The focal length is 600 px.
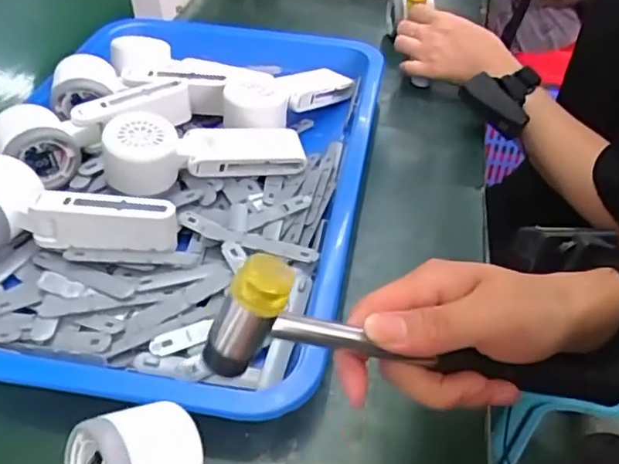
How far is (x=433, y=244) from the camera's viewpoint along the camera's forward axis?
0.508 m

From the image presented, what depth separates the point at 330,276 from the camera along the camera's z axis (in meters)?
0.440

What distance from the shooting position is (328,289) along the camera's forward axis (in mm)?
434

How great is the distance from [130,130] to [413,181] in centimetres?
25.8

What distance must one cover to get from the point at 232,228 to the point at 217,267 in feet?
0.132

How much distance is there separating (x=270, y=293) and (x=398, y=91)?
0.473 meters

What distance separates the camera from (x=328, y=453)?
37.1 centimetres

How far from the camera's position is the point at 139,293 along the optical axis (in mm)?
437

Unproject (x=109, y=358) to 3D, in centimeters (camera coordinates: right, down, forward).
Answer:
(-13.0, 8.3, 40.1)

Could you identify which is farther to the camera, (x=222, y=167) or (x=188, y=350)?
(x=222, y=167)

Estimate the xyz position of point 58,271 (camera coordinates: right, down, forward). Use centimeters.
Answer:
(-18.5, 2.9, 45.5)

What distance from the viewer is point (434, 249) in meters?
0.506

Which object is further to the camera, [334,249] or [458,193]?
[458,193]

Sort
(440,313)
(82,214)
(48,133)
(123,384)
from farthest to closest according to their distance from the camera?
(48,133) > (82,214) > (123,384) > (440,313)

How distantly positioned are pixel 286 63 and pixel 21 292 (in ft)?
1.292

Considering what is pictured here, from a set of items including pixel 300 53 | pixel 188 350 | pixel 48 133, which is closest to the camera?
pixel 188 350

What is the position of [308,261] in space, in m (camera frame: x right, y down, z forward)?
(0.000, 0.022, 0.449)

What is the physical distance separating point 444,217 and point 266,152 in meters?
0.169

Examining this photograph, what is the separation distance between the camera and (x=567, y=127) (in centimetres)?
55.9

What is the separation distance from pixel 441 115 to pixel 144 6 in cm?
44.6

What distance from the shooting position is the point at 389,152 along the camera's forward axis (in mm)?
591

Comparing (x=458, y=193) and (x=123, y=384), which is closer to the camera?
(x=123, y=384)

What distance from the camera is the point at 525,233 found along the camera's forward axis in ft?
1.291
